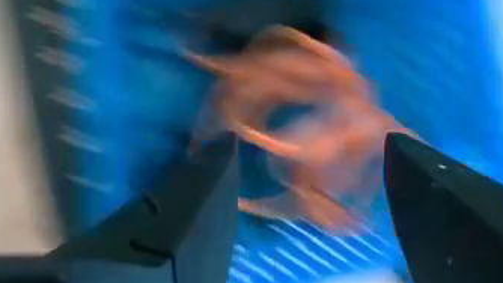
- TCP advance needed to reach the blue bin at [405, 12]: 10.5 cm
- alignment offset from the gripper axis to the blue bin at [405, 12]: right: 4.5 cm, then up: 0.7 cm
